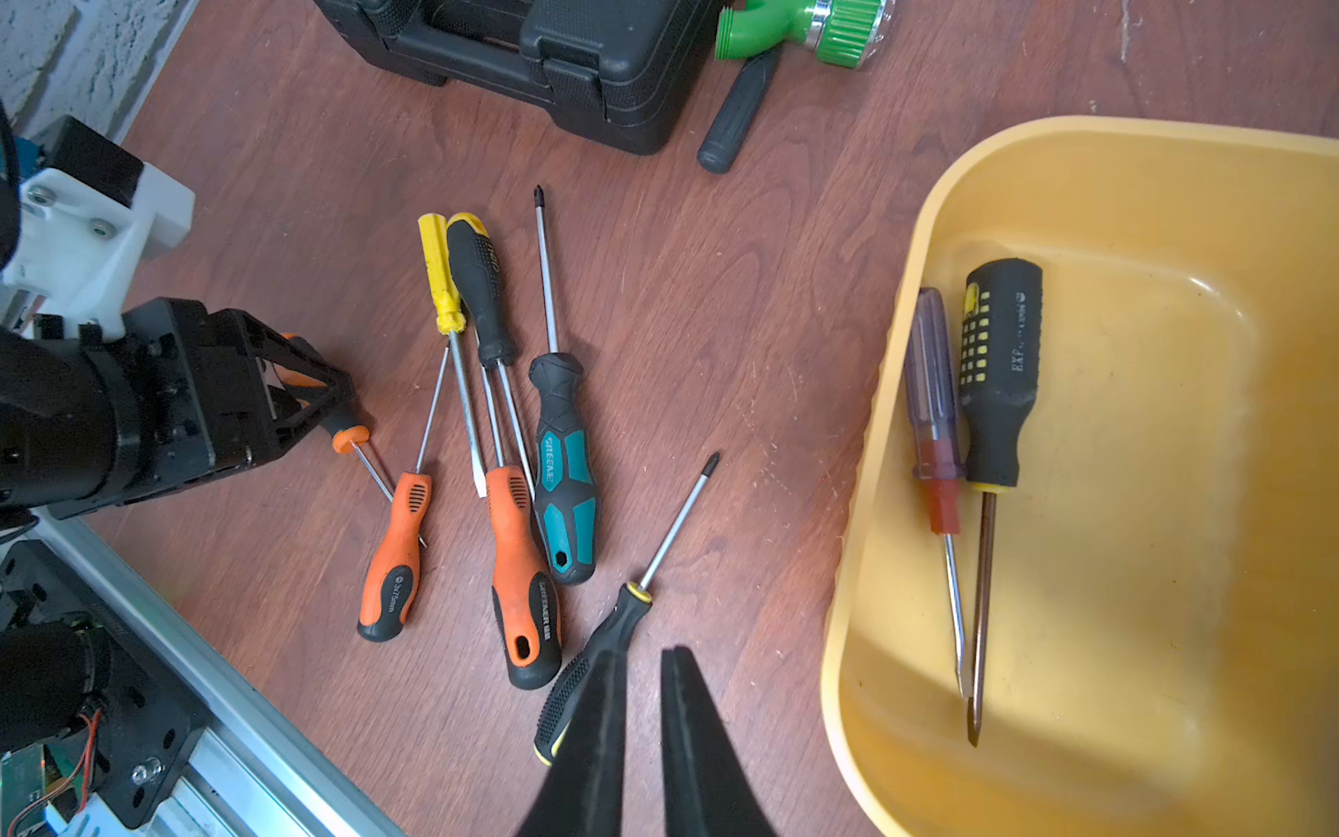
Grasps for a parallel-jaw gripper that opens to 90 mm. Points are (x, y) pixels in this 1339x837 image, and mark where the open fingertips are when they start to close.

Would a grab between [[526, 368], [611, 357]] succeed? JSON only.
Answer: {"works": false, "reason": "off_balance"}

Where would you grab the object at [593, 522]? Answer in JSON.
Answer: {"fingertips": [[530, 471], [619, 460]]}

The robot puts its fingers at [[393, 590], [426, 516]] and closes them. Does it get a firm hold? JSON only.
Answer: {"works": false, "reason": "too_narrow"}

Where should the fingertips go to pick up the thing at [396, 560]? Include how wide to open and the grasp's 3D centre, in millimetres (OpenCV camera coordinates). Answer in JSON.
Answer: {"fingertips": [[378, 534], [448, 566]], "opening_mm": 48, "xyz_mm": [-131, 72, 262]}

